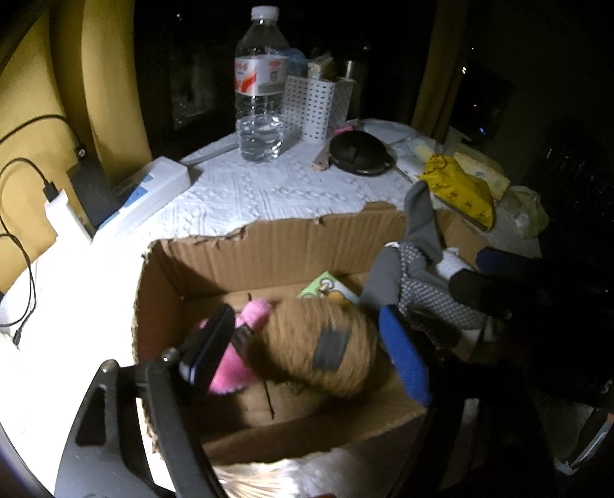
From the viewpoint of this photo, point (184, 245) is 138 mm away.
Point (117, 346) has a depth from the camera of 135 mm.
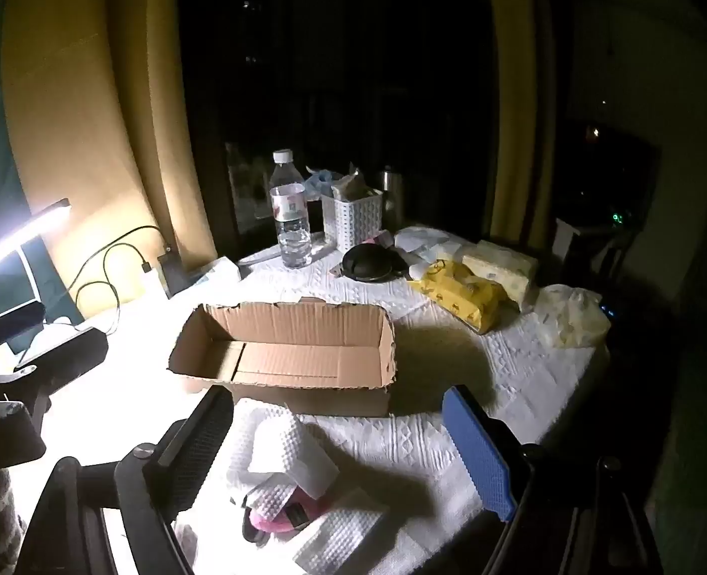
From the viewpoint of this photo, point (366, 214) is 607 mm away.
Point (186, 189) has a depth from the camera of 438 mm.
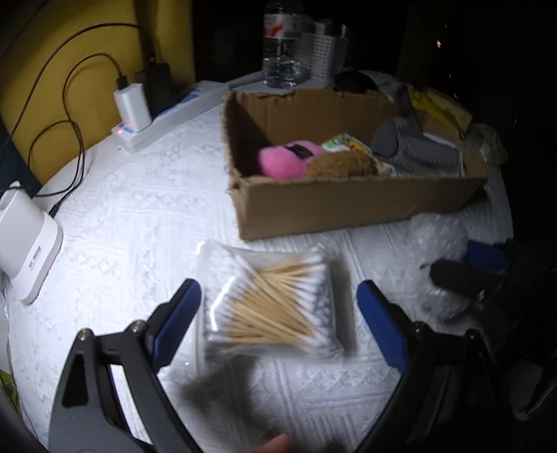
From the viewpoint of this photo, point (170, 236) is 156 mm away.
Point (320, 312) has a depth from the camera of 105 mm.
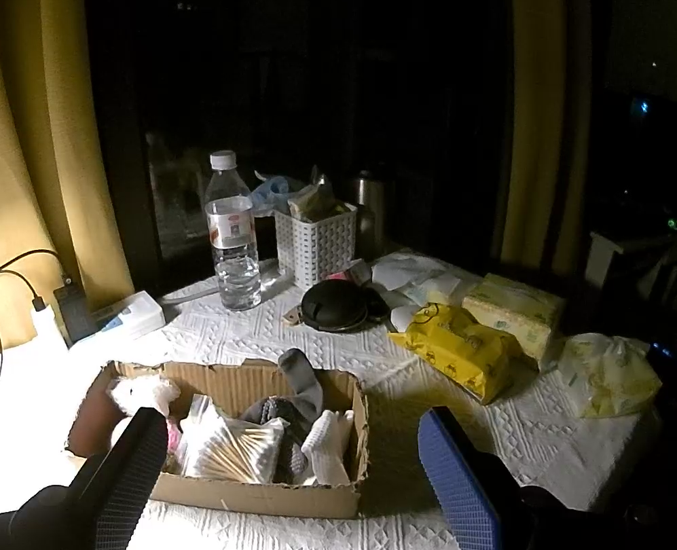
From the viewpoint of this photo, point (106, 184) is 467 mm away.
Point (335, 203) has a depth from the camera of 646 mm.
